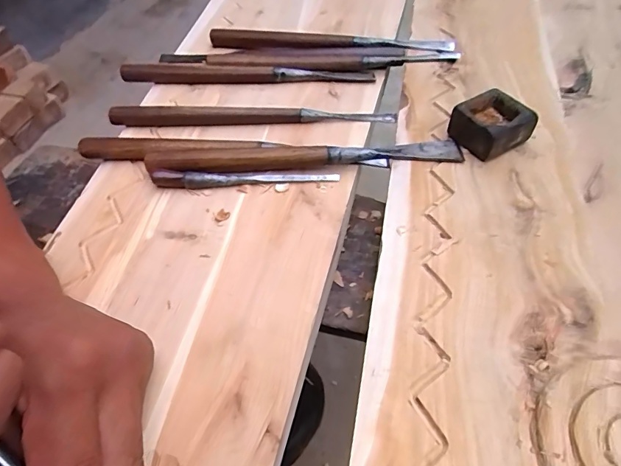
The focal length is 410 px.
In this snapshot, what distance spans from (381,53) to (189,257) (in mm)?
291

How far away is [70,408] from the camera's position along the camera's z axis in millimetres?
163

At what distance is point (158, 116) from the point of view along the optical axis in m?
0.37

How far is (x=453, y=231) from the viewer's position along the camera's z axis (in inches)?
11.35

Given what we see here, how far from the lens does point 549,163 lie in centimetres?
32.5

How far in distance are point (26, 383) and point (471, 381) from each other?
0.690 ft

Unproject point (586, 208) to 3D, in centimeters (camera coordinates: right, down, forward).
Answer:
(19.6, -1.8, 29.3)

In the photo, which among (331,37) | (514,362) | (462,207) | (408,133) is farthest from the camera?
(331,37)

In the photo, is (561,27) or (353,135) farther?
(561,27)

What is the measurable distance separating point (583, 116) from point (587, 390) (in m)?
0.25

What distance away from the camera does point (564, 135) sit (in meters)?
0.34

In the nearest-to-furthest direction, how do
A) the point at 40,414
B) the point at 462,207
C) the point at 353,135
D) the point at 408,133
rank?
1. the point at 40,414
2. the point at 462,207
3. the point at 408,133
4. the point at 353,135

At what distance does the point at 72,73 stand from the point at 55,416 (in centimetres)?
170.6

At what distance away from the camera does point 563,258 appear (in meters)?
0.27

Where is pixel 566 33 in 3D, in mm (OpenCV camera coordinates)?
(283, -220, 456)

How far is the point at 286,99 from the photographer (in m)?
0.42

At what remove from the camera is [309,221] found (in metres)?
0.31

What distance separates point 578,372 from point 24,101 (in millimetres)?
1653

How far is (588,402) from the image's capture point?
0.703 feet

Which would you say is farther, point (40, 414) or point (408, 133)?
point (408, 133)

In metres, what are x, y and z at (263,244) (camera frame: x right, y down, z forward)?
(-0.035, 0.008, 0.302)

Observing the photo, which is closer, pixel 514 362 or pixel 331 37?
pixel 514 362

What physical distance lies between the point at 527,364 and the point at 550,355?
0.050ft
